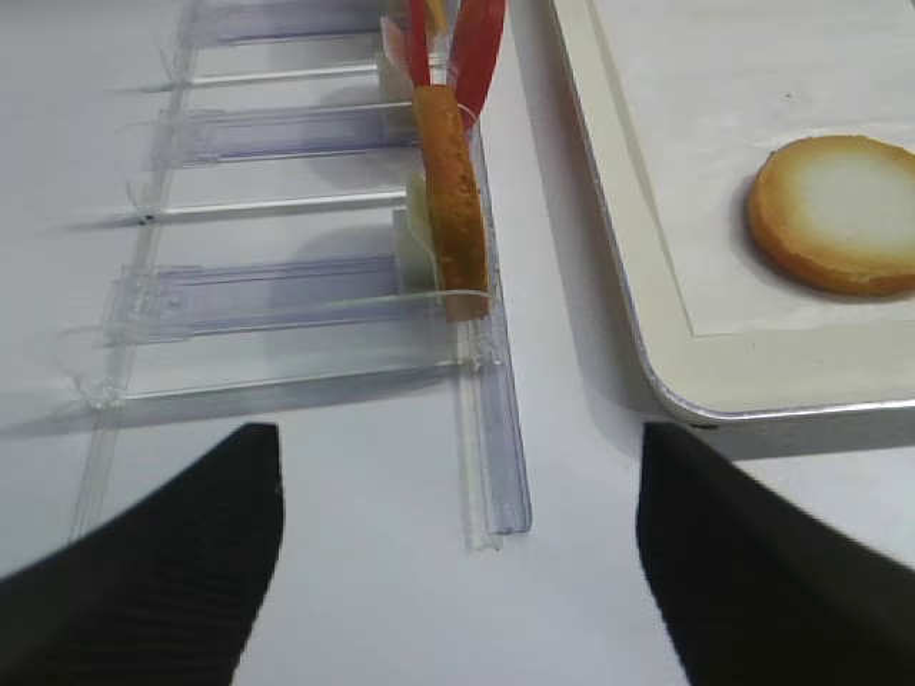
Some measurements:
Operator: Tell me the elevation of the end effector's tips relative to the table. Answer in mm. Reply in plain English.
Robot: The drop is 161 millimeters.
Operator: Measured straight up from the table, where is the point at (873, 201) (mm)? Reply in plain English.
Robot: Its height is 19 millimeters.
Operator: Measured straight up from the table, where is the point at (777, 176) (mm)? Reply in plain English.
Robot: Its height is 18 millimeters.
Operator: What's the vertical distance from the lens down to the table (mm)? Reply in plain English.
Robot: The camera is at 277 millimeters.
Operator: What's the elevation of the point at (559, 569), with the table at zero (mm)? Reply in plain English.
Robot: It's 0 millimeters up.
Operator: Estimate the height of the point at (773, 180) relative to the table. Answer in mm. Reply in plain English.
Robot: Its height is 18 millimeters.
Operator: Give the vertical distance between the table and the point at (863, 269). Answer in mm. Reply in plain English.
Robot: Its height is 19 millimeters.
